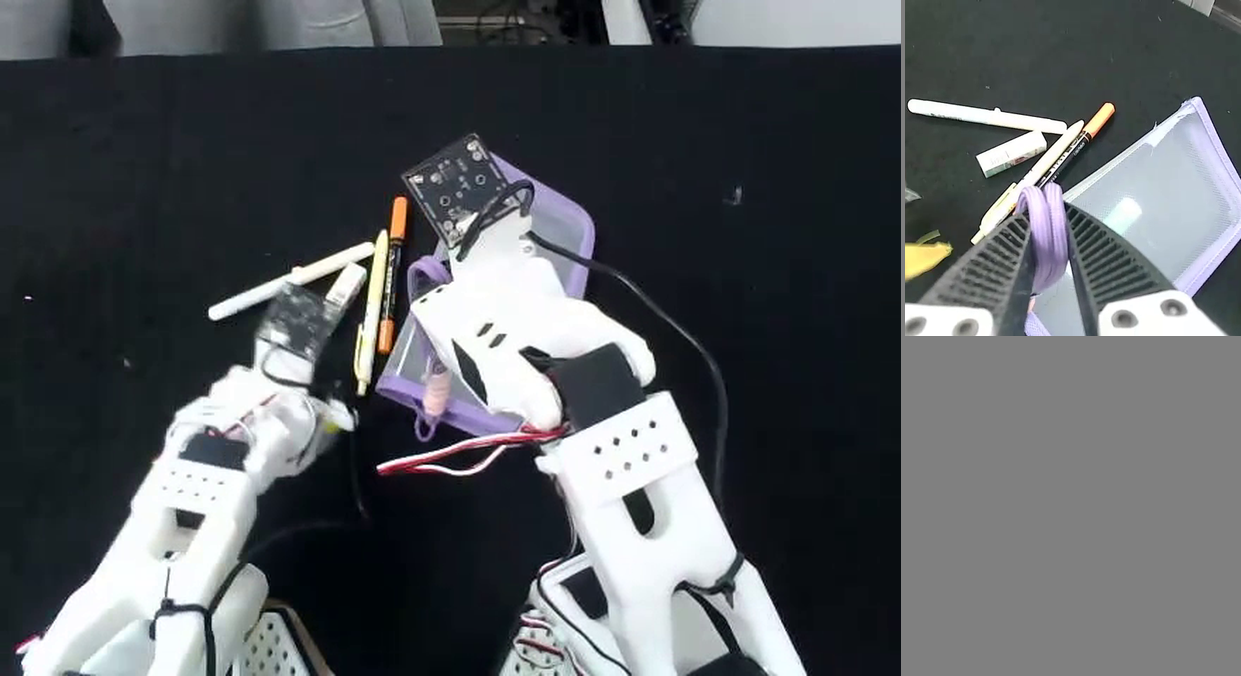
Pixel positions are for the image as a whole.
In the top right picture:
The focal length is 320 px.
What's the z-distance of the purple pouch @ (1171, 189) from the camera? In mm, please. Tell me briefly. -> The purple pouch @ (1171, 189) sits about 288 mm away.
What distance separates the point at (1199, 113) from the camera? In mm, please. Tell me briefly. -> Close to 315 mm.
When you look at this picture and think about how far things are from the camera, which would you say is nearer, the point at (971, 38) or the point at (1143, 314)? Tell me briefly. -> The point at (1143, 314) sits closer.
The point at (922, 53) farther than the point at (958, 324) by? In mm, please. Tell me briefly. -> Depth difference is 252 mm.
